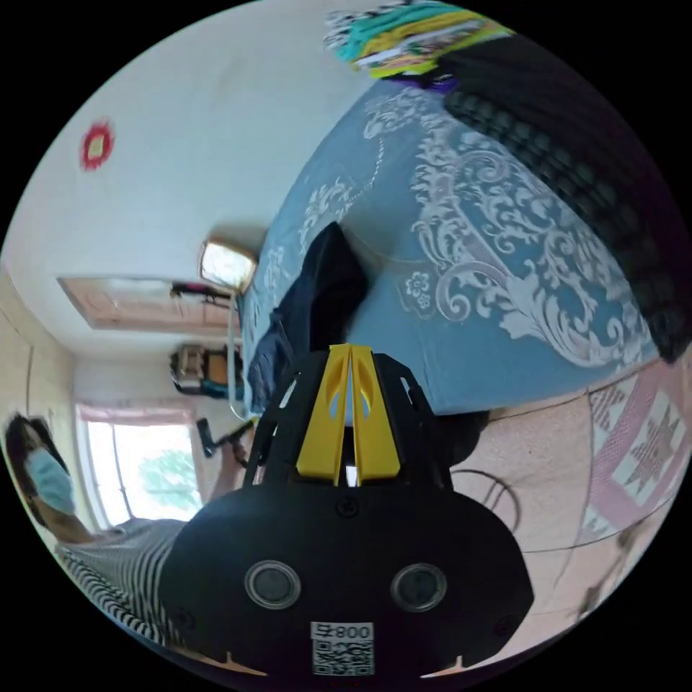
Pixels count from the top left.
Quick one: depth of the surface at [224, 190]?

625 mm

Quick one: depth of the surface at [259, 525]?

38 mm

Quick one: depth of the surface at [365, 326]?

355 mm

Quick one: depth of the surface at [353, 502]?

46 mm

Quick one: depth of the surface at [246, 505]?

42 mm

